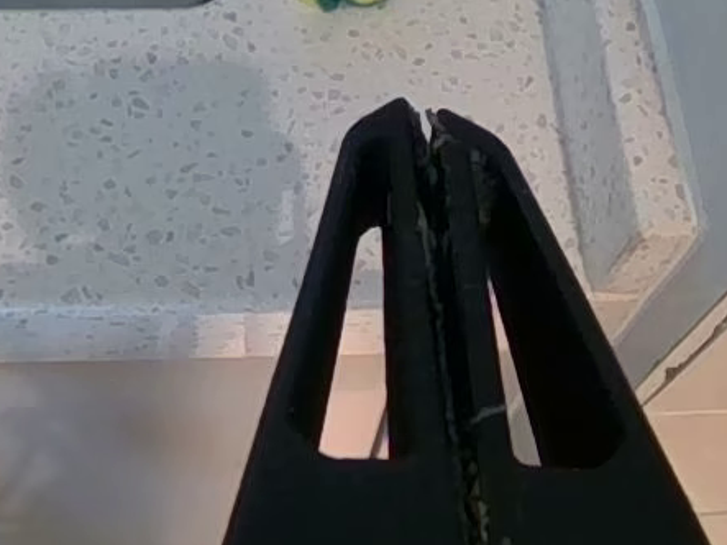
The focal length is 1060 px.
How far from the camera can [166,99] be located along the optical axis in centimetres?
30.0

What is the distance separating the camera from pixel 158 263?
0.915ft

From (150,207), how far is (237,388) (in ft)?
0.24

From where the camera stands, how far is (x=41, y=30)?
307 mm

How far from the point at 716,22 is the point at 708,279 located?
0.204ft

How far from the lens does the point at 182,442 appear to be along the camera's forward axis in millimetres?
377

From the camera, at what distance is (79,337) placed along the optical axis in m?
0.28

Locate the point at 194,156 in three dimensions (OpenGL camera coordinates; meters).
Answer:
(-0.048, 0.033, -0.293)

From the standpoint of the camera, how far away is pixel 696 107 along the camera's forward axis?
0.846 feet

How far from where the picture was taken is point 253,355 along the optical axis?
0.30 m

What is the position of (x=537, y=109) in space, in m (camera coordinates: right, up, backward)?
(0.051, 0.048, -0.310)

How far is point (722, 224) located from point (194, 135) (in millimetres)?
142

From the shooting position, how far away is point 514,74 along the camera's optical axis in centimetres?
31.4

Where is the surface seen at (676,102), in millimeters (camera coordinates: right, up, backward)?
(79, 43, -266)

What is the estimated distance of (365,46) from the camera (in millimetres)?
313

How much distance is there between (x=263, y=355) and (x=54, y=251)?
0.07 meters
